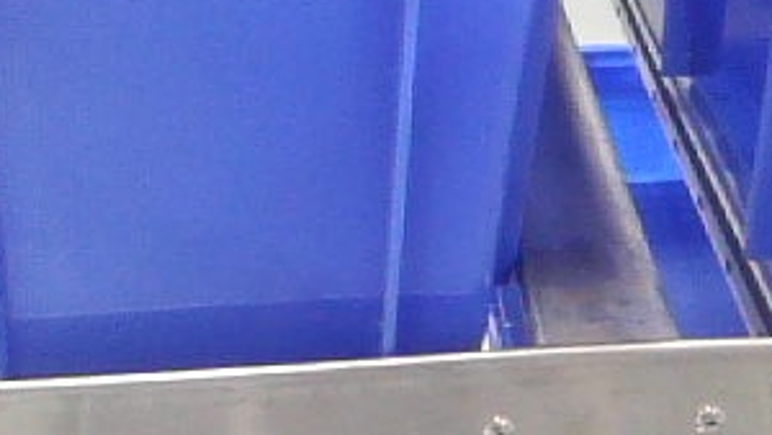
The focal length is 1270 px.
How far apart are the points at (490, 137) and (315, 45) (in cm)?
5.0
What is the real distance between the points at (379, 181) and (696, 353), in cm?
9.7
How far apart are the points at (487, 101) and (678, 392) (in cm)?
10.2
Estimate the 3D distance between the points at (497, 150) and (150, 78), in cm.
8.5
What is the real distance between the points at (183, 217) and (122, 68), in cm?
4.5
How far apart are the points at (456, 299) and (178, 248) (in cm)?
7.4
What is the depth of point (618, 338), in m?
0.336
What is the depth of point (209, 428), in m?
0.334
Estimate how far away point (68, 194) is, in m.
0.307
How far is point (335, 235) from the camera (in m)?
0.322
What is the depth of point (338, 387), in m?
0.329
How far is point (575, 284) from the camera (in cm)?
35.4
